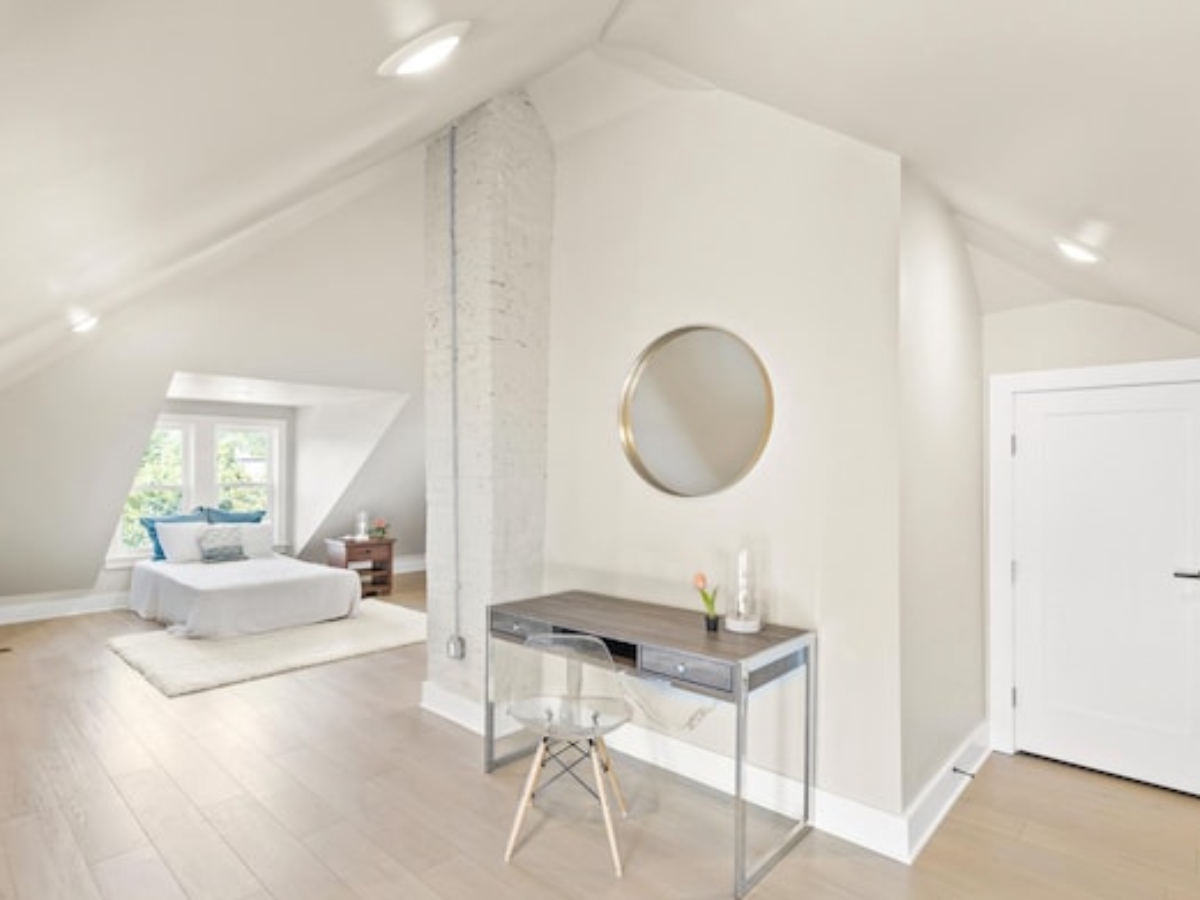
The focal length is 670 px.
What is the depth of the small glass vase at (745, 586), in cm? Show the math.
Endpoints: (743, 548), (743, 634)
Real size ≈ 33.9 cm
Size in the image = 634 - 548 = 86 px
Distance from the camera = focal length * real size / size in the image = 670 * 33.9 / 86 = 264.1 cm
